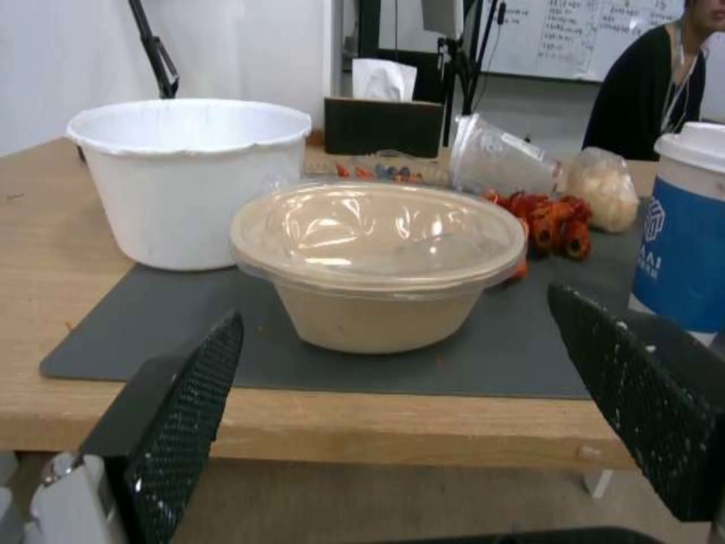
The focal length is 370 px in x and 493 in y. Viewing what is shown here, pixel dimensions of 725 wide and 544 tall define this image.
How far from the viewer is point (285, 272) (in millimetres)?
203

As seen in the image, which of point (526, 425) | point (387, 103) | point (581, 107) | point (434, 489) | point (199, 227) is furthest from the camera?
point (581, 107)

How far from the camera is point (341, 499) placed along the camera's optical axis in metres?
1.07

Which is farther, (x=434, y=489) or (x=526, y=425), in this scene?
(x=434, y=489)

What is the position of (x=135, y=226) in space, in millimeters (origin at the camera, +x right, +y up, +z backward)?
(-194, 32, -314)

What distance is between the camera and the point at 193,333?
0.894 ft

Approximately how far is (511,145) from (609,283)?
19.4cm

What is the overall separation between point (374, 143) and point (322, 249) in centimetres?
43.9

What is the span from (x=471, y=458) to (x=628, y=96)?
1938 mm

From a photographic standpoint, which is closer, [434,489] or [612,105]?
[434,489]

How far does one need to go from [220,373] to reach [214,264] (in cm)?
25.6

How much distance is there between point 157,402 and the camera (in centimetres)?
7.6

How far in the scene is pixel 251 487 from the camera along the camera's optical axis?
1.08m

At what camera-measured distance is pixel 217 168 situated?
0.29 metres

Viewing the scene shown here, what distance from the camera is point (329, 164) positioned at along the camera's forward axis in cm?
64.1

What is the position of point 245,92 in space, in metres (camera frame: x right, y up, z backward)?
(-0.238, 0.282, -0.750)

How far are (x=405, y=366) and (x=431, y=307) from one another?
0.148 feet

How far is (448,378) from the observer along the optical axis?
0.25 m

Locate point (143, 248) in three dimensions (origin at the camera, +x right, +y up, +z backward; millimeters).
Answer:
(-193, 18, -324)

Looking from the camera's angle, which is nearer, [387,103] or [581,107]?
[387,103]

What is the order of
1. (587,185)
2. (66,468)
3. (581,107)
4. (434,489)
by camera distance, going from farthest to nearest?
(581,107) > (434,489) > (587,185) > (66,468)

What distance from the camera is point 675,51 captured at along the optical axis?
5.159 ft

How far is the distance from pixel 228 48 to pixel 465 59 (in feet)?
4.83
